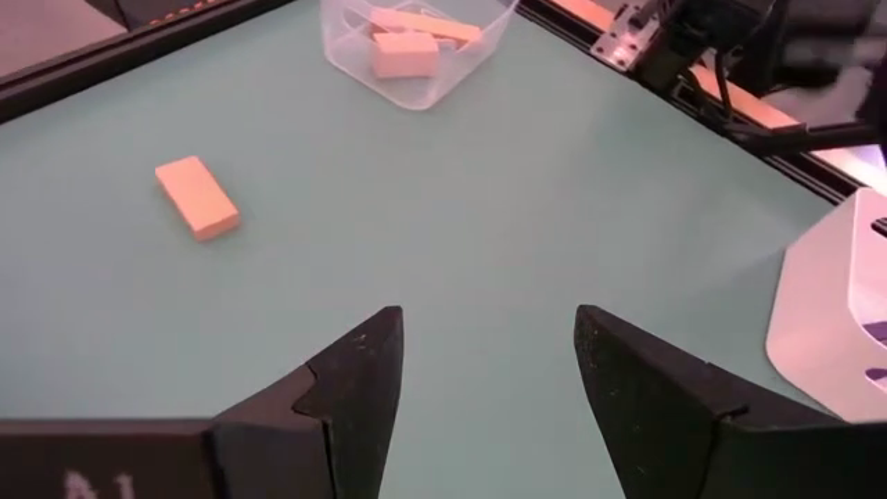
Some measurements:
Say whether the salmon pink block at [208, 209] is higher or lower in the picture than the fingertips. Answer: higher
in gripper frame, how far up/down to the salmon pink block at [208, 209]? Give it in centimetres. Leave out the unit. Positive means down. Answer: 2.0
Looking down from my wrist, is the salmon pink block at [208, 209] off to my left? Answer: yep
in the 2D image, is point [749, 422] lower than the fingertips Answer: yep
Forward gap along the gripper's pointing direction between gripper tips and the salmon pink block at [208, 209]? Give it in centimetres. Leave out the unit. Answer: 19.8
